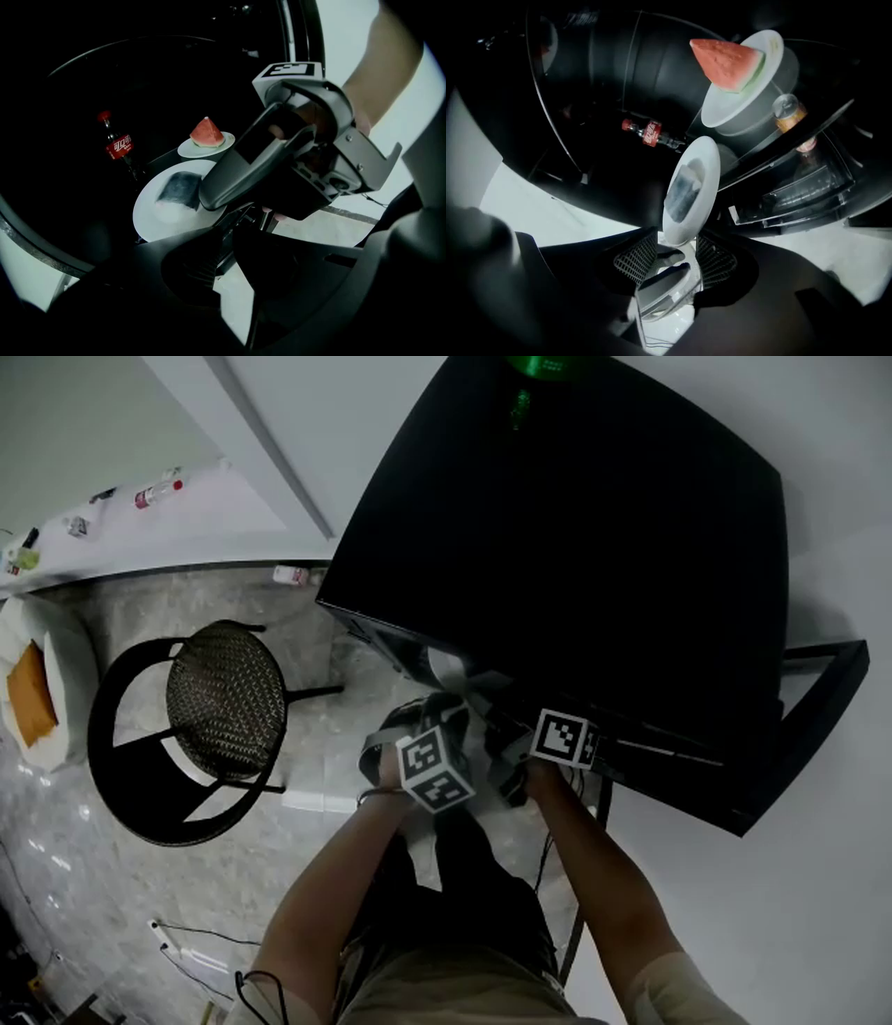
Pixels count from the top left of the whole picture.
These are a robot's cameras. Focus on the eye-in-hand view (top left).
<question>Judging by the image, how wide do you think the watermelon located at <206, 132> is, in inches?</question>
<answer>2.5 inches</answer>
<question>depth of the watermelon located at <206, 132>
(Unit: inches)</question>
<answer>8.8 inches</answer>
